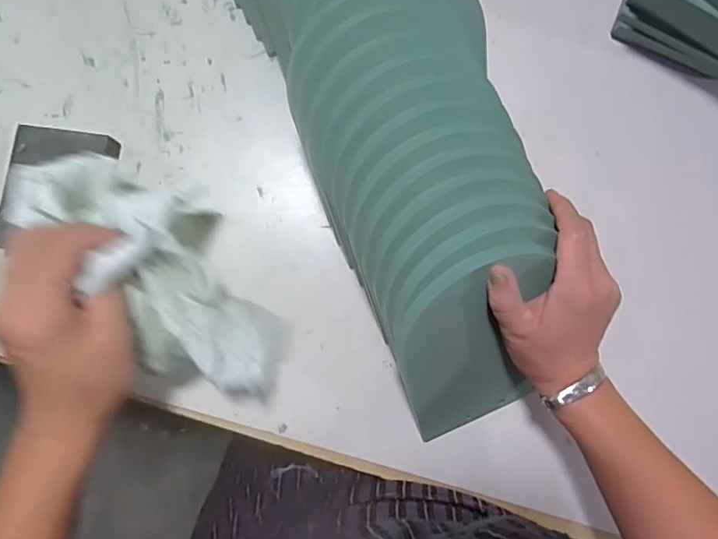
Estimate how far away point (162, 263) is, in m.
0.32
